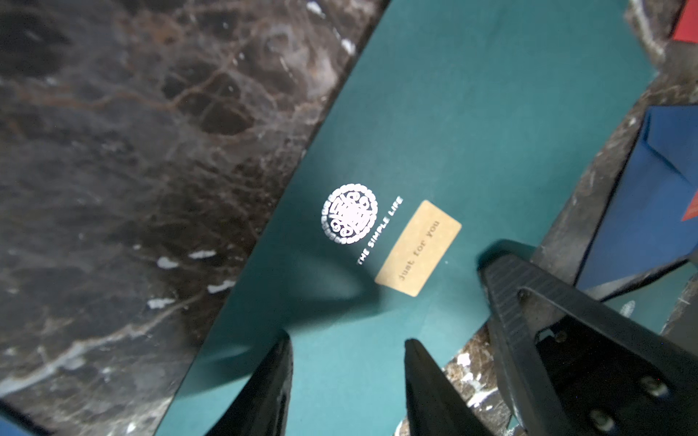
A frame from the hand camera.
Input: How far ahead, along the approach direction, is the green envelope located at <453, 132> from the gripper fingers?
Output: ~2.7 centimetres
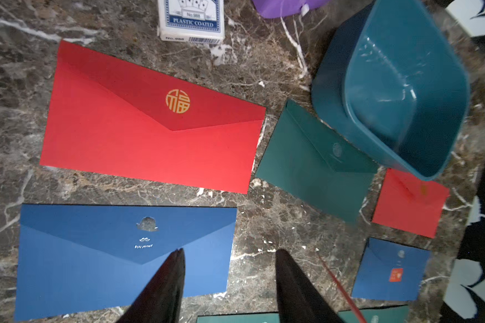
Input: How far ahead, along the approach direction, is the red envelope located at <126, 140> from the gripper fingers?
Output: ~11.9 centimetres
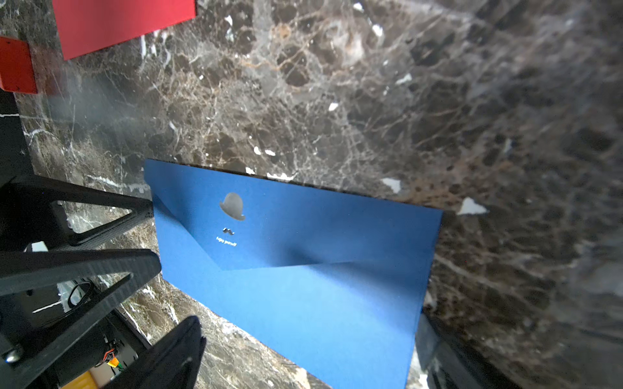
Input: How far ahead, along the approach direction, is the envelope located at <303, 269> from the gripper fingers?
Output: ~3.0 centimetres
